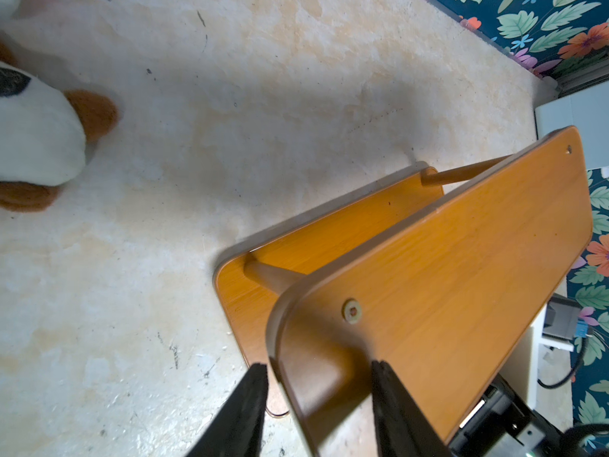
Question: Robot, how far forward along the approach axis is the plush toy seen at x=34, y=126 from your fingertips? Reply in plain English.
Answer: The plush toy seen at x=34, y=126 is 80 millimeters ahead.

Question: Relative to the gripper, how far over to the left or right is the plush toy seen at x=34, y=126? Reply in plain English.
Answer: Approximately 151 millimeters to the left.

Question: in gripper frame, up/down to the plush toy seen at x=34, y=126? Reply in plain English.
Answer: It's 74 millimeters up.

